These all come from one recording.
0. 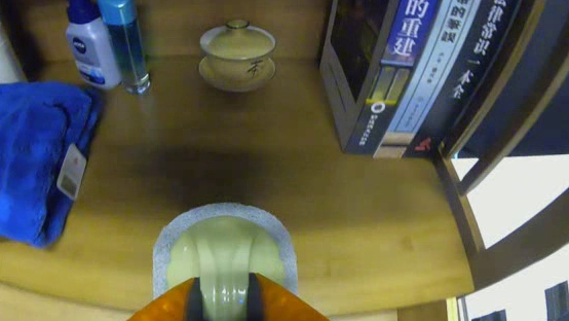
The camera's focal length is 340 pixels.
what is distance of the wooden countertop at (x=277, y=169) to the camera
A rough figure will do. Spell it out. thirty-four centimetres
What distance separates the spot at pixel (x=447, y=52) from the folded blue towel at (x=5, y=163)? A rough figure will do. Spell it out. forty centimetres
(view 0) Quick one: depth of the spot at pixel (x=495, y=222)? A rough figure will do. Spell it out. forty-nine centimetres
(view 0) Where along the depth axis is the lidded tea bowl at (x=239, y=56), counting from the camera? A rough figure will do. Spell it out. thirty-six centimetres
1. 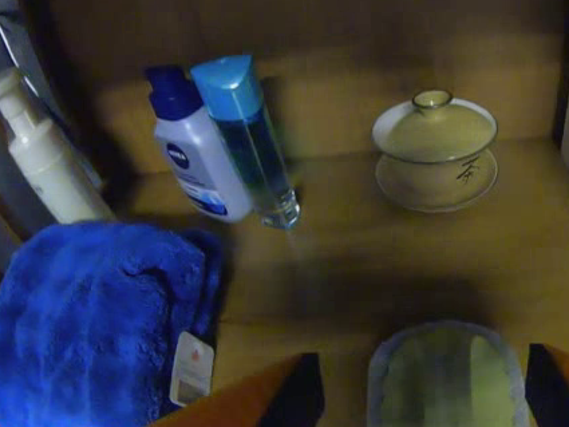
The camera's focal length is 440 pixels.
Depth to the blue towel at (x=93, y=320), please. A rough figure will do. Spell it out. twenty-three centimetres
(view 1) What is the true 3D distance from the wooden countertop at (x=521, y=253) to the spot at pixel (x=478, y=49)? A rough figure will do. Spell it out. nineteen centimetres
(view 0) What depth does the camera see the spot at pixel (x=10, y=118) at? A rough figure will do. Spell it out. twenty-five centimetres
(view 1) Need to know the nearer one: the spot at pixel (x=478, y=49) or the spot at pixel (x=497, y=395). the spot at pixel (x=497, y=395)
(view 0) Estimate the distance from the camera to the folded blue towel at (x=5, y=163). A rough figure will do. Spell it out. twenty-two centimetres
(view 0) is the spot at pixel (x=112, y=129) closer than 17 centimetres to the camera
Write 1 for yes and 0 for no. 0
